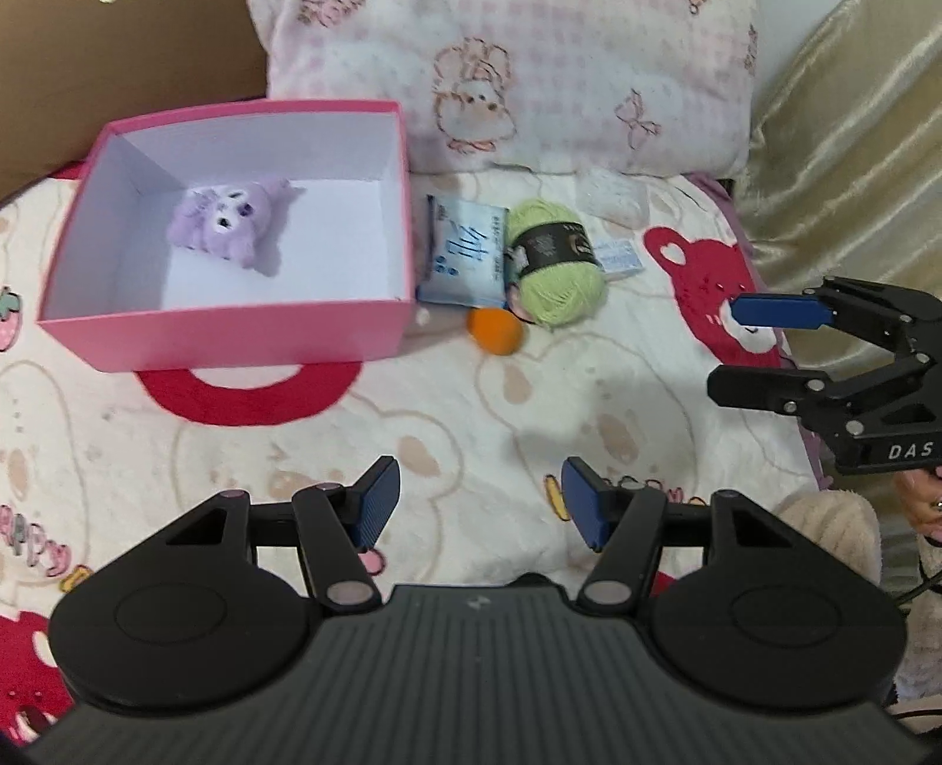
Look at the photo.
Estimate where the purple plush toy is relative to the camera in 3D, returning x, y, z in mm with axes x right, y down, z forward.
(-222, -126, 331)
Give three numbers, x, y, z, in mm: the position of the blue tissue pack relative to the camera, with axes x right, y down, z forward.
(-10, -96, 400)
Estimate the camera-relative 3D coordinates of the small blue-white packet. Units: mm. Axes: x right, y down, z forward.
(156, -117, 455)
